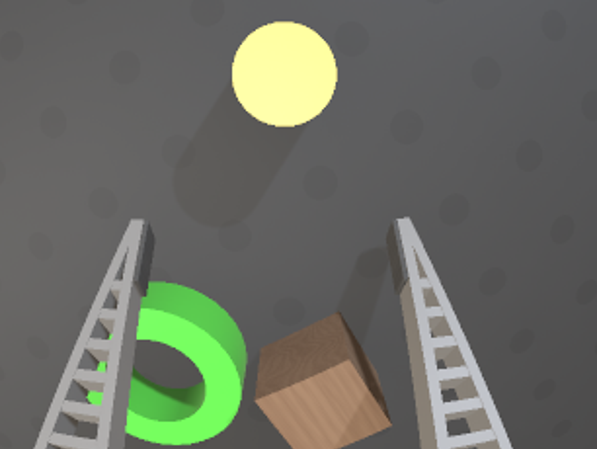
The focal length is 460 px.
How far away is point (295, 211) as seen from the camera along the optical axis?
0.450 ft

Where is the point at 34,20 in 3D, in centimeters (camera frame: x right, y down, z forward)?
(-8.4, -6.1, 11.9)

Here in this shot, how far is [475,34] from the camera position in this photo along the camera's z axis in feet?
0.403

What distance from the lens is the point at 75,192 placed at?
0.442ft

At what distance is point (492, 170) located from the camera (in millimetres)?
135

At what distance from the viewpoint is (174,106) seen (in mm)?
128

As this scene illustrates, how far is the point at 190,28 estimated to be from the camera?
121 mm

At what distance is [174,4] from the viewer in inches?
4.68

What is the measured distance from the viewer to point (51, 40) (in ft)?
0.396
